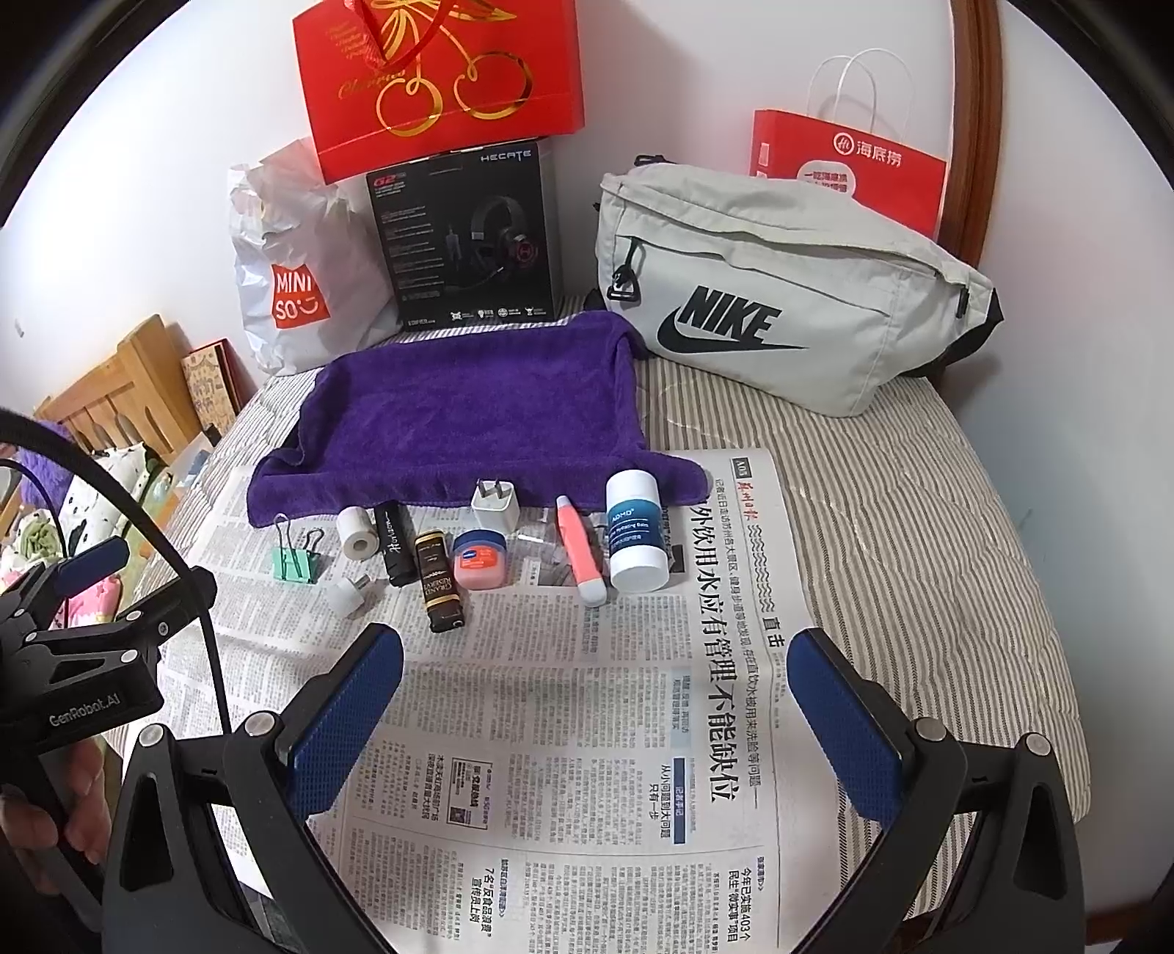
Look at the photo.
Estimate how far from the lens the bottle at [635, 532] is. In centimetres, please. 27.3 cm
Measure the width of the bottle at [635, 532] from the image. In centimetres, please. 3.5 cm
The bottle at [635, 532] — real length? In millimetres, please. 81 mm
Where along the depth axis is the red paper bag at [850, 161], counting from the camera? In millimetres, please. 329 mm
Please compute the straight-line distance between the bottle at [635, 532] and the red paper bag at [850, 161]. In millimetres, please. 468 mm
